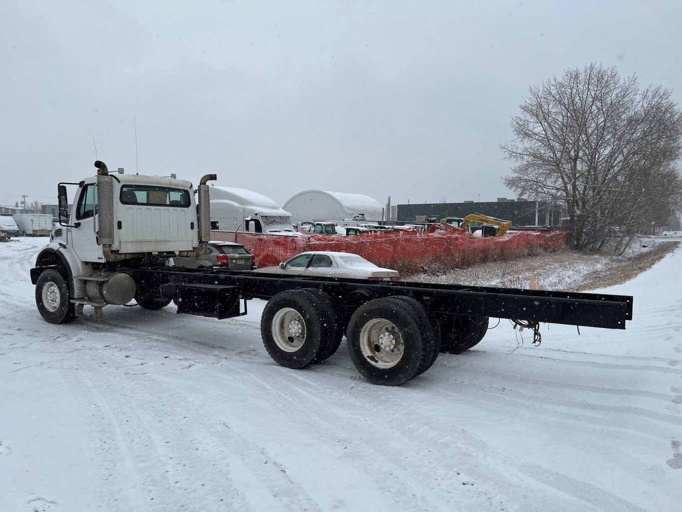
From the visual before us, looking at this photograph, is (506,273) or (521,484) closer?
(521,484)

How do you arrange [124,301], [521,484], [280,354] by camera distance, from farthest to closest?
[124,301]
[280,354]
[521,484]

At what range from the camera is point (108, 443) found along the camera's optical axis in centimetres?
416

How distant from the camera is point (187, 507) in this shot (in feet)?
10.7

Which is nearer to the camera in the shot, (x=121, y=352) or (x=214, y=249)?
(x=121, y=352)

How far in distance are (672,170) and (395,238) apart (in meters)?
33.6

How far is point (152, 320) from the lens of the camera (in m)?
10.0

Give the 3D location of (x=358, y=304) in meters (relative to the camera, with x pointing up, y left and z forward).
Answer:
(-0.65, -0.23, 6.49)

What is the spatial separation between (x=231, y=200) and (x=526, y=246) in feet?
53.9

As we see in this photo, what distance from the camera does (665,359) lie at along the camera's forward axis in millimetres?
6543

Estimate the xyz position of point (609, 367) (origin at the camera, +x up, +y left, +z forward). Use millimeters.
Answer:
(-1459, -3516, 6430)

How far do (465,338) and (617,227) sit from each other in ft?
110

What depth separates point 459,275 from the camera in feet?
57.0

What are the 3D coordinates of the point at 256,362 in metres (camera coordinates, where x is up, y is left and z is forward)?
(-1.49, 1.19, 6.89)

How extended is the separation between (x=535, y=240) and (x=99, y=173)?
2549 centimetres

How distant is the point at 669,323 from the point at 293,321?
266 inches

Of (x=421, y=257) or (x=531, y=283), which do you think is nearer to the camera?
(x=531, y=283)

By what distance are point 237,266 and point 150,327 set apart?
3723mm

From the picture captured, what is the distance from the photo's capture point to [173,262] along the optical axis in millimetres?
11391

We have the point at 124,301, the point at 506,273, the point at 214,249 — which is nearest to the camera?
the point at 124,301

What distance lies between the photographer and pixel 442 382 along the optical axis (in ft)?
19.6

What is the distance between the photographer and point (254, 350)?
7605mm

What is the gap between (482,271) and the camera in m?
18.5
